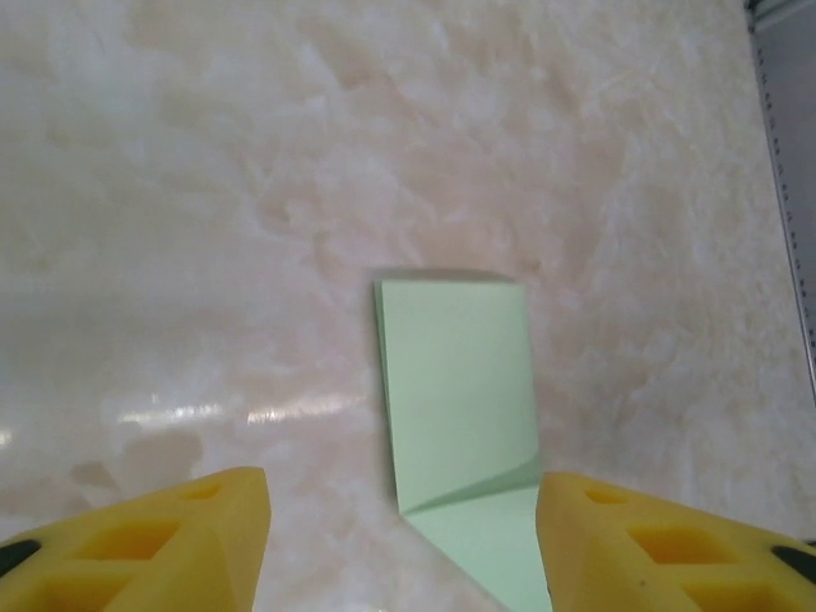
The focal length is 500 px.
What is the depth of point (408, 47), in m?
0.26
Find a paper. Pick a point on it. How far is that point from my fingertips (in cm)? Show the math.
Where the fingertips would meet: pixel (404, 493), depth ≈ 9.4 cm
Paper: pixel (454, 338), depth ≈ 25.0 cm
Ahead = object depth − fingertip depth = 25.0 − 9.4 = 15.6 cm
Right of the fingertips ≈ 2.6 cm
Down from the fingertips ≈ -2.0 cm
Distance = √(ahead² + right² + down²) = √(15.6² + 2.6² + (-2.0)²) = 15.9 cm
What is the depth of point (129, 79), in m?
0.18
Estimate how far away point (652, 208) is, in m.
0.37
